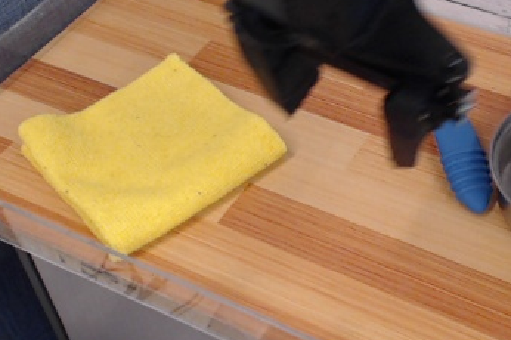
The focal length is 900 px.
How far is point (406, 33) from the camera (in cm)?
30.4
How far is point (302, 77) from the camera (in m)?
0.37
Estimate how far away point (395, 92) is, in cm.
31.4
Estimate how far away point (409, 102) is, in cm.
30.7
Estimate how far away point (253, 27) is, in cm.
33.2
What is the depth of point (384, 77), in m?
0.32
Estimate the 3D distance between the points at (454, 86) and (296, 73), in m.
0.08
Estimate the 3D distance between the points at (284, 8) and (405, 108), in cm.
5.4
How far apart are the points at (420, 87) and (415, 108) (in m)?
0.008
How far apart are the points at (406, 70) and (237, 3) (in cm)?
7.5
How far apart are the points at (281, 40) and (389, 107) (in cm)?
5.4
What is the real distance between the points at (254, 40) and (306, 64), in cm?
4.0
